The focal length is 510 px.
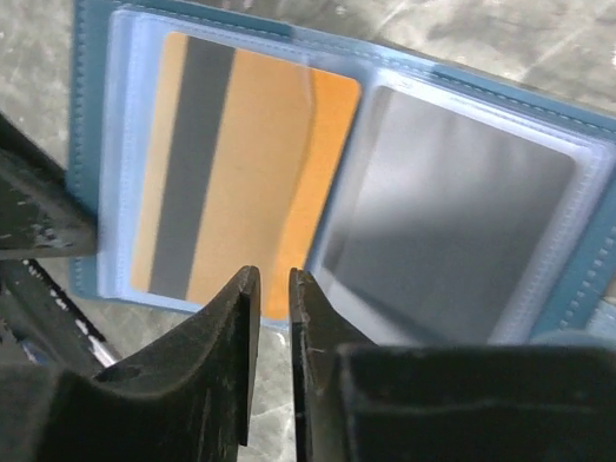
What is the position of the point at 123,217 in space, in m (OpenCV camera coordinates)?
(-0.057, -0.004, 0.156)

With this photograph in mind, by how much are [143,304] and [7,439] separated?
0.15 m

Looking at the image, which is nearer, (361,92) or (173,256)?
(361,92)

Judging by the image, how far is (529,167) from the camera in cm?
12.5

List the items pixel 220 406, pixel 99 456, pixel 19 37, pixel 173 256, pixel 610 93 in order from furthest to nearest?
pixel 19 37 → pixel 173 256 → pixel 610 93 → pixel 220 406 → pixel 99 456

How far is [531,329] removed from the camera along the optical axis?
13.4 cm

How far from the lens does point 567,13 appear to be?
11.5 centimetres

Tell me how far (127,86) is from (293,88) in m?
0.04

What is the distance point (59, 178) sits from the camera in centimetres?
15.3

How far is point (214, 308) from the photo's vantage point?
0.11m

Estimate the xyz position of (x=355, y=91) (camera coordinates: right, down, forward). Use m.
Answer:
(0.013, -0.038, 0.139)

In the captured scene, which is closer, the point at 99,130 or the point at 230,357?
the point at 230,357

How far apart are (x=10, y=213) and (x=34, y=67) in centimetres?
13.8

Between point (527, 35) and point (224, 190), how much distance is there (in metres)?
0.09

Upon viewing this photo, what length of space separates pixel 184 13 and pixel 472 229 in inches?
3.72

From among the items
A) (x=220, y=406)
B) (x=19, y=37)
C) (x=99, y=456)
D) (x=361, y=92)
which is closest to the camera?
(x=99, y=456)

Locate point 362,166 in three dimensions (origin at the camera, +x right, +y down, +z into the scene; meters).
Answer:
(0.016, -0.019, 0.149)

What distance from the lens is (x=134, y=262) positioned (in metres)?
0.16

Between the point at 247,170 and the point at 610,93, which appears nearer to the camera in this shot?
the point at 610,93

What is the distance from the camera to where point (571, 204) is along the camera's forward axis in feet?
0.40

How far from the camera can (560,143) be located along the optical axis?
12.0 centimetres

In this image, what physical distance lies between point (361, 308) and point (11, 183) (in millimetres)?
109

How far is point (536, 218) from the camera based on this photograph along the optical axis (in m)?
0.13
